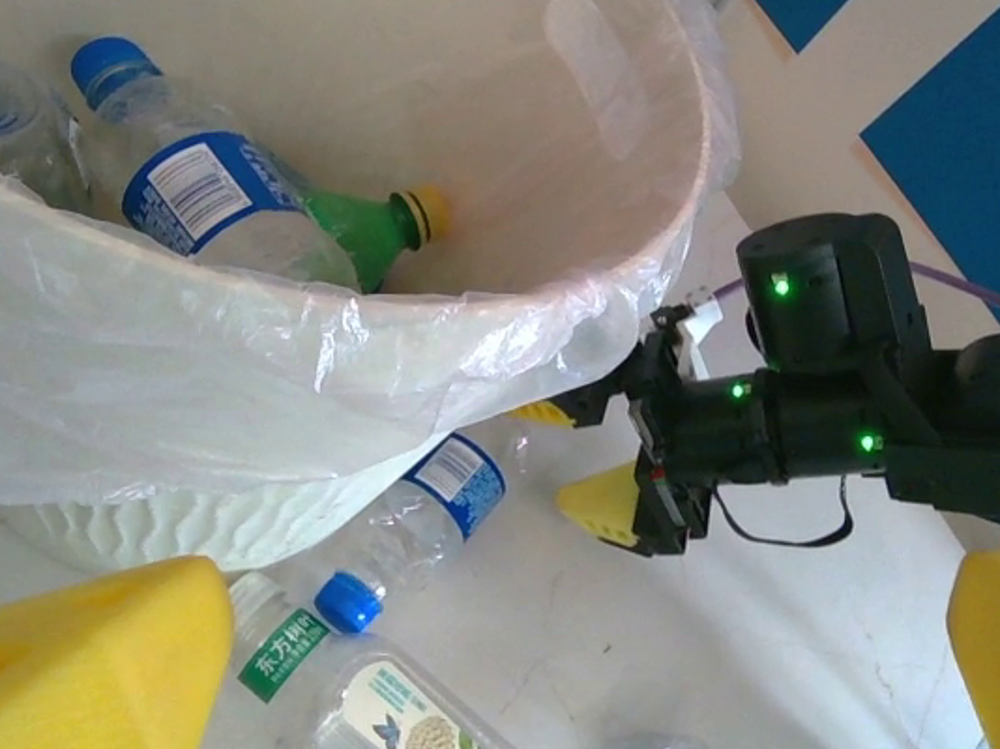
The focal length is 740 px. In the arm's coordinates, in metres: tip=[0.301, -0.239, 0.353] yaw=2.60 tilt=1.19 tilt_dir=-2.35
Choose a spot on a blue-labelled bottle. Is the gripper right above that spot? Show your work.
Blue-labelled bottle: pixel (191, 190)
Going straight down, the gripper lands: below the picture
Offset right in the picture ≈ -0.083 m
Offset up in the picture ≈ 0.177 m
Picture right, in the arm's axes = (cos(yaw), sin(yaw)) = (cos(2.60), sin(2.60)) = (-0.857, 0.516)
Picture up, in the arm's axes = (-sin(yaw), cos(yaw)) = (-0.516, -0.857)
Move = offset right × picture right + offset up × picture up = -0.083 × (-0.857, 0.516) + 0.177 × (-0.516, -0.857) = (-0.020, -0.195) m
Target = tip + move = (0.301, -0.239) + (-0.020, -0.195) = (0.281, -0.434) m
Length of the move = √((-0.020)² + (-0.195)²) = 0.196 m
Lined up (within 0.02 m)? 0.196 ≥ 0.02, so no
